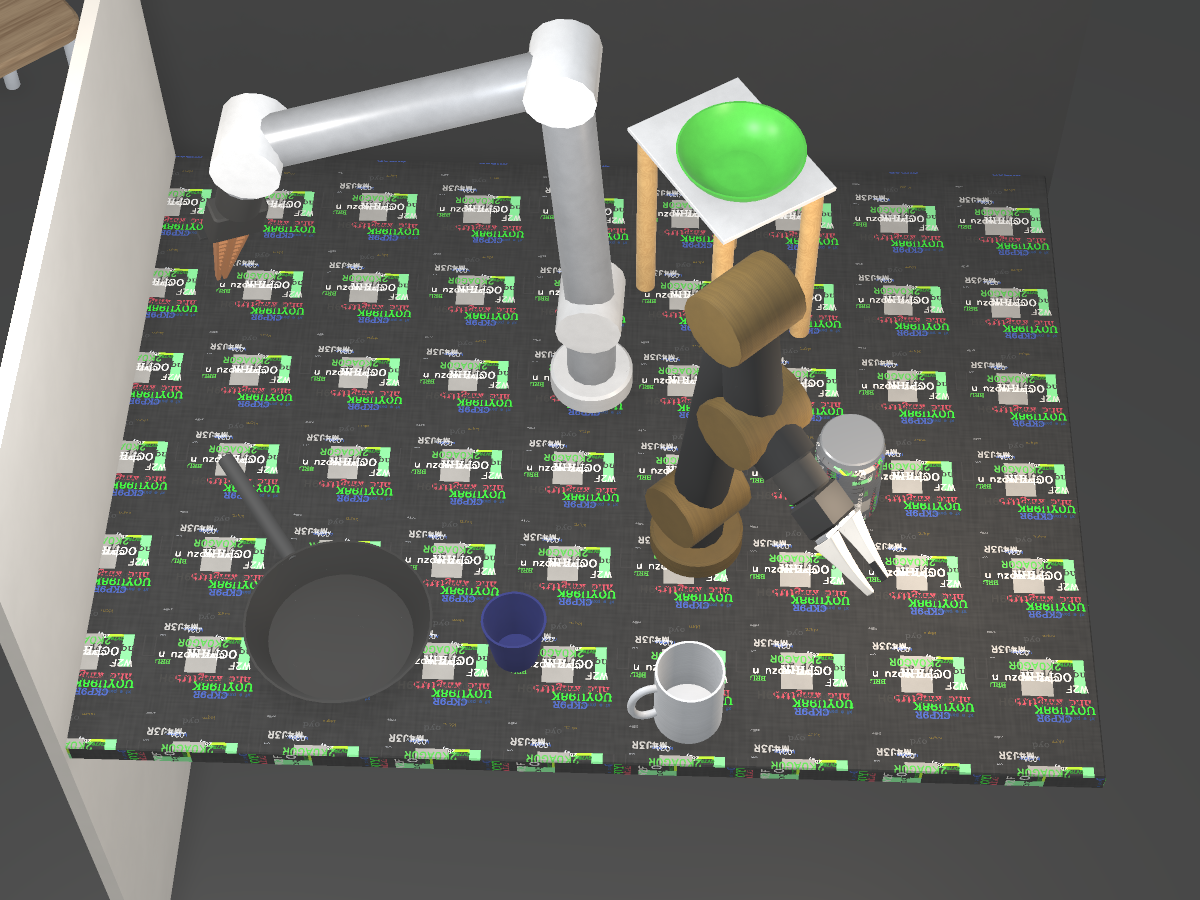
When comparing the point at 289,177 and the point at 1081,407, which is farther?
the point at 1081,407

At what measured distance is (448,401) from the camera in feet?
10.474

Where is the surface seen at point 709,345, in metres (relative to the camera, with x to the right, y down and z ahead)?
(0.122, -0.117, 2.595)

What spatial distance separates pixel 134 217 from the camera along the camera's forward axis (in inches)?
125.77

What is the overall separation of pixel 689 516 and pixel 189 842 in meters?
1.149

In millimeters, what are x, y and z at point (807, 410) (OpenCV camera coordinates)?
(242, -46, 2709)

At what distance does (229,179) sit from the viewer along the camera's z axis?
278.9 cm

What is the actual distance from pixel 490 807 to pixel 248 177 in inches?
49.58

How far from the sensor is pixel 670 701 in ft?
9.233

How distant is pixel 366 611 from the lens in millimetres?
2995

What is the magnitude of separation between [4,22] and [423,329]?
1.205 meters

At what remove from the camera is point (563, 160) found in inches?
110.08

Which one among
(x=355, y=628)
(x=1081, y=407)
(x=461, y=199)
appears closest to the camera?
(x=355, y=628)

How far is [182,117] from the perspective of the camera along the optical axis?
3.386 meters

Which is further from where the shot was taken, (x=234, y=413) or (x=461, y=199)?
(x=461, y=199)

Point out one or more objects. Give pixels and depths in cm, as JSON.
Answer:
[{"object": "mug", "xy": [685, 692], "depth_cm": 292.5}, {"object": "bowl", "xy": [741, 151], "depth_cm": 302.7}]

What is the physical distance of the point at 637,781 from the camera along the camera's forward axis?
12.028 feet

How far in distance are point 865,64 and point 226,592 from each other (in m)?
1.146
